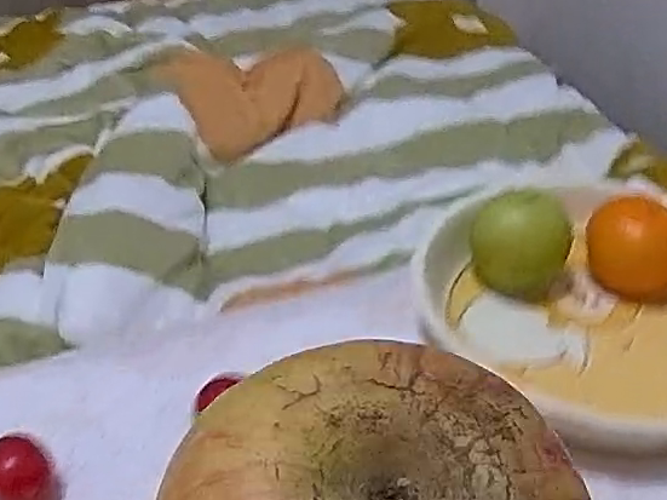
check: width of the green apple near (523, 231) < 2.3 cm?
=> Nope.
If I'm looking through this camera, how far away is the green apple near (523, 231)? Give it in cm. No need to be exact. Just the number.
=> 45
